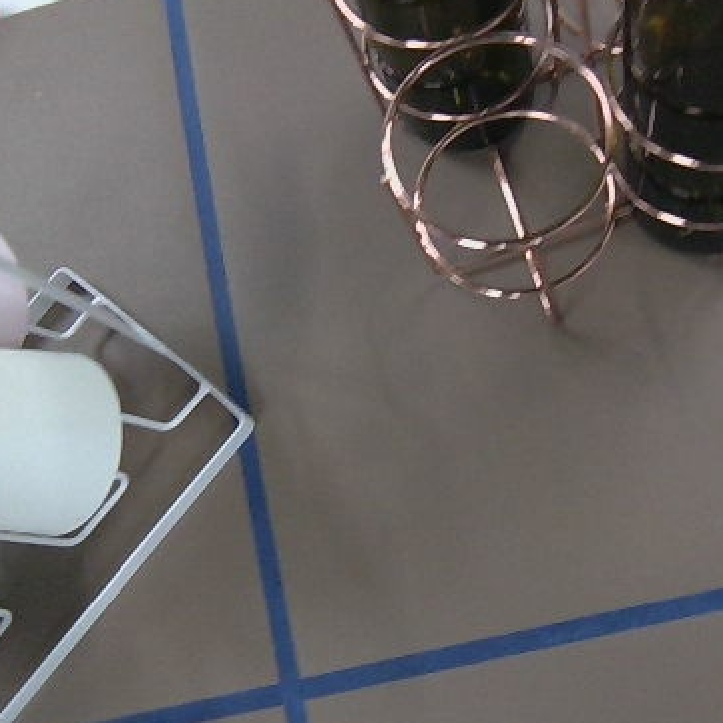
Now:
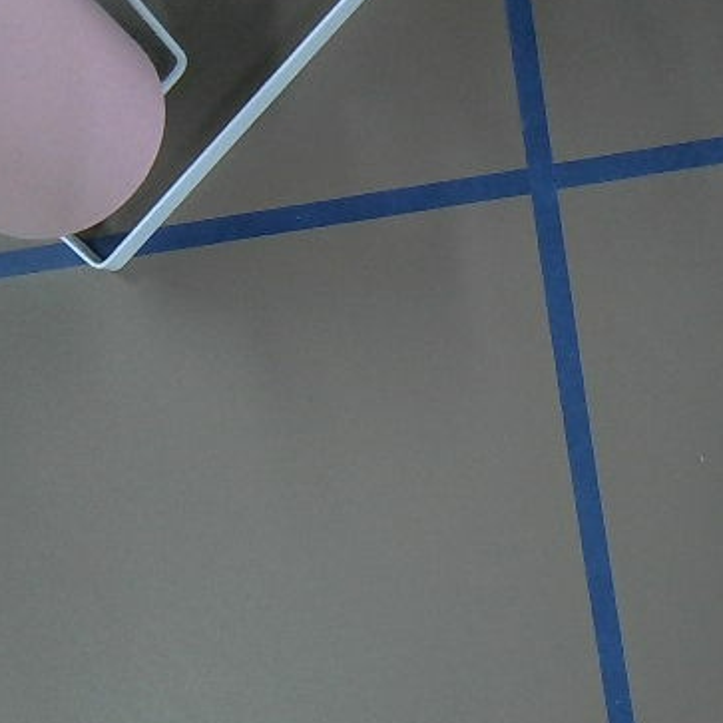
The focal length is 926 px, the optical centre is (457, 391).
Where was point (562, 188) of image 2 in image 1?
[308, 698]
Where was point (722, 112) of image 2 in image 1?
[432, 629]
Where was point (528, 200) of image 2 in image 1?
[282, 710]
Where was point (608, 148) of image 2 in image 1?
[343, 663]
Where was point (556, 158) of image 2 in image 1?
[302, 674]
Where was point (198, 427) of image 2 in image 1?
out of view
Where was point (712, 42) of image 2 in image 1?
[420, 572]
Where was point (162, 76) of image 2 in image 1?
[0, 621]
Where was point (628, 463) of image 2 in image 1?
out of view
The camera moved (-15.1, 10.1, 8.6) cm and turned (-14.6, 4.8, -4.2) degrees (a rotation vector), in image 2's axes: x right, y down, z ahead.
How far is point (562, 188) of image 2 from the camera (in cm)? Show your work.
In image 1: (308, 698)
Lens distortion: small
With the camera's turn undone = (308, 698) rotated by (14.6, -4.8, 4.2) degrees = (223, 441)
Disparity in x = 223 - 562 = -339 px
Pixels from centre = 223 - 457 = -234 px
Depth = (focal length × move right - pixels from centre × move ahead) / disparity = (926 × (-15.1) - (-234) × 8.6) / (-339) = (-13982.6 - (-2012.4)) / (-339) = -11970.2 / (-339) = 35.3 cm
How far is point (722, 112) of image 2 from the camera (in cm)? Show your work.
In image 1: (432, 629)
Lens distortion: small
With the camera's turn undone = (432, 629) rotated by (14.6, -4.8, 4.2) degrees = (347, 384)
Disparity in x = 347 - 722 = -375 px
Pixels from centre = 347 - 457 = -110 px
Depth = (focal length × move right - pixels from centre × move ahead) / disparity = (926 × (-15.1) - (-110) × 8.6) / (-375) = (-13982.6 - (-946)) / (-375) = -13036.6 / (-375) = 34.8 cm
